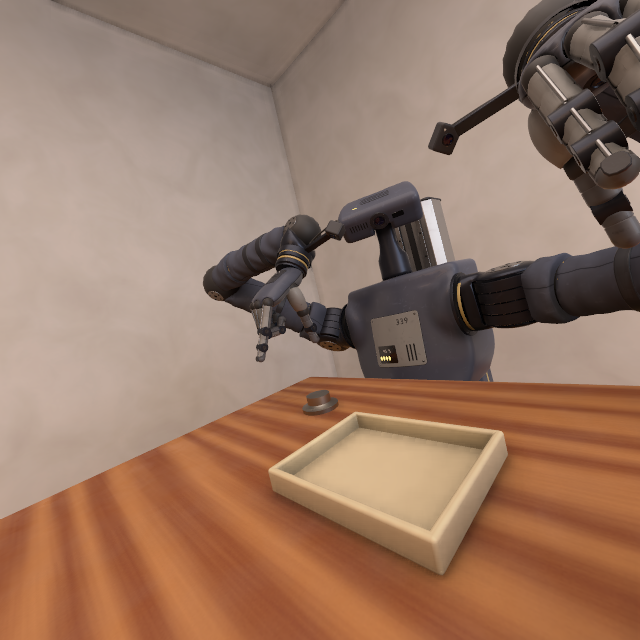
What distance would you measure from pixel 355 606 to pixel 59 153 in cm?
270.4

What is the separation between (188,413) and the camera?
2.272 meters

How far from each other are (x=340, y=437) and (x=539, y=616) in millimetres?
213

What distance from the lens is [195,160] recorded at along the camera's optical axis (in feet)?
8.337

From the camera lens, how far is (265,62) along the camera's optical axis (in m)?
2.868

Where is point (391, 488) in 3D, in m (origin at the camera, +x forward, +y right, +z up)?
(0.237, 0.055, -0.131)

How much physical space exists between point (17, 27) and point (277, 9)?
1.727 m

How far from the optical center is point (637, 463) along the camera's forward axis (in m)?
0.211

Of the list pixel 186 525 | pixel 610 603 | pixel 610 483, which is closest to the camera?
pixel 610 603

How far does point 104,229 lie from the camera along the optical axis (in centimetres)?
204.3

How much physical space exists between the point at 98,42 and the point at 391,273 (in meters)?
2.914

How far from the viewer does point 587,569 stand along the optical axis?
151 mm

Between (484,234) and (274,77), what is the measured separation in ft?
8.639

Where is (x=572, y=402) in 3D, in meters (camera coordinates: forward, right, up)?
(0.312, 0.258, -0.084)

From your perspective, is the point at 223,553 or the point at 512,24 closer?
the point at 223,553

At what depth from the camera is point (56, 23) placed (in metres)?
1.993

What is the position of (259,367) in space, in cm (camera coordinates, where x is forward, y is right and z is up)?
(272.9, -54.1, -42.4)

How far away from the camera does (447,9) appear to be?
197.7 cm

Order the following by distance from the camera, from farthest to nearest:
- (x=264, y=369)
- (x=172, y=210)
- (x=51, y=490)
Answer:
1. (x=264, y=369)
2. (x=172, y=210)
3. (x=51, y=490)

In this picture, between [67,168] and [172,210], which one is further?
[172,210]

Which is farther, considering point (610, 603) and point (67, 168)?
point (67, 168)

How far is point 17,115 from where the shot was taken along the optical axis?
1.809m

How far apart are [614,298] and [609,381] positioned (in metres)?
1.969
